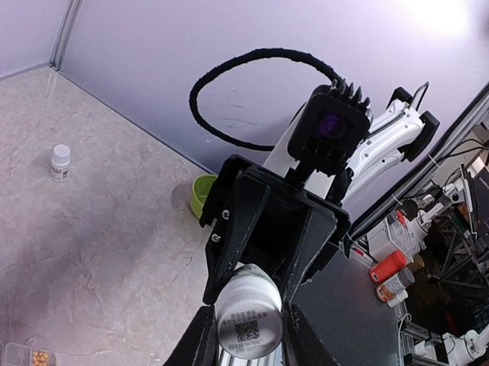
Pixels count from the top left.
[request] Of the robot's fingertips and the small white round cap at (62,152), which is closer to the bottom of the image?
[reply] The robot's fingertips are nearer the bottom of the image than the small white round cap at (62,152).
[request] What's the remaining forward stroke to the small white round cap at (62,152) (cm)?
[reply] 28.0 cm from the fingertips.
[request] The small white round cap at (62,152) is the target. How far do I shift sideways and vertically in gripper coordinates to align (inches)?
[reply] Move the gripper 11.3 in to the left and 1.0 in down.
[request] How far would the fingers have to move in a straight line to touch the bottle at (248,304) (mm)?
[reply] Close to 12 mm.
